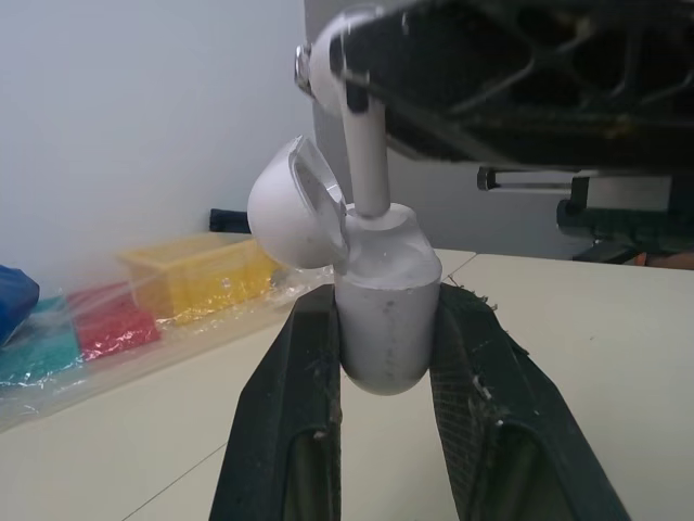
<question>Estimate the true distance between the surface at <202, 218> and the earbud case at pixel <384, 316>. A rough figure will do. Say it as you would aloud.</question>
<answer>seventy-one centimetres</answer>
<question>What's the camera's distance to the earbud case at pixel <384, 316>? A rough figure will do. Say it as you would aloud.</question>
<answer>eight centimetres</answer>
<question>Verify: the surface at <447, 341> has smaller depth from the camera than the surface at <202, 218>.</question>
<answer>yep</answer>
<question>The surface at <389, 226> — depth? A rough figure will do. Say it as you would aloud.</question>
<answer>seven centimetres</answer>
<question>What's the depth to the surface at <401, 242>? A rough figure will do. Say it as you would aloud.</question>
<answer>eight centimetres</answer>
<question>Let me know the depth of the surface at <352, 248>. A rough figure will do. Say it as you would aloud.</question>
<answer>seven centimetres</answer>
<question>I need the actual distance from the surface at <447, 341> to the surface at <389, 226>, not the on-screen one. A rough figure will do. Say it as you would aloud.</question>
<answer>two centimetres</answer>
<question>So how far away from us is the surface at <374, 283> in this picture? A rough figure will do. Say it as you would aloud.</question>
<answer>seven centimetres</answer>
